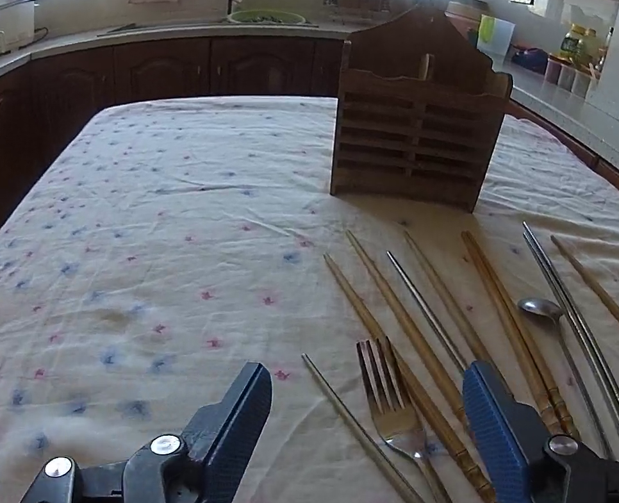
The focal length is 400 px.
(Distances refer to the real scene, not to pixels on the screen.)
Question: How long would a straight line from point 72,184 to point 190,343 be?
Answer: 26.0 cm

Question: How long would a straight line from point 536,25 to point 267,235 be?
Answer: 166.0 cm

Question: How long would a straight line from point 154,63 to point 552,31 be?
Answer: 149.6 cm

